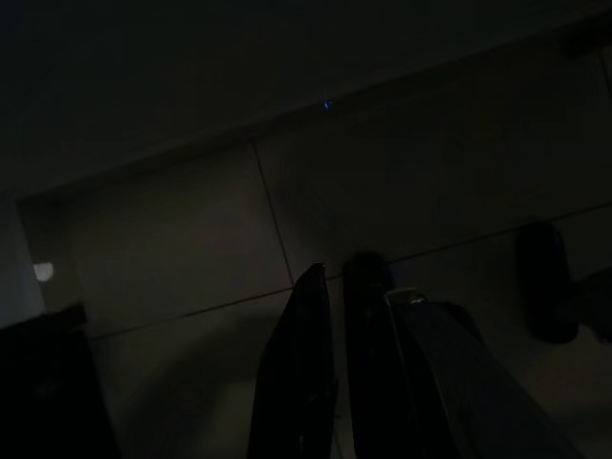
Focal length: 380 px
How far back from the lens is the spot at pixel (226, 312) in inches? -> around 26.6 inches
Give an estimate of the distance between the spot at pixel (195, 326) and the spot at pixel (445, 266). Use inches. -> around 17.4 inches
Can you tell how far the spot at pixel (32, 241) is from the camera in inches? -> around 24.3 inches
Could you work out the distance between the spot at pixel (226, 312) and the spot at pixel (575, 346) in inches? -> around 23.0 inches
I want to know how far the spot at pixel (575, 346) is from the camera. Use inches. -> around 24.2 inches
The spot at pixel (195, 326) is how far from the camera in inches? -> around 26.9 inches
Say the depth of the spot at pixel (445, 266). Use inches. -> around 24.4 inches
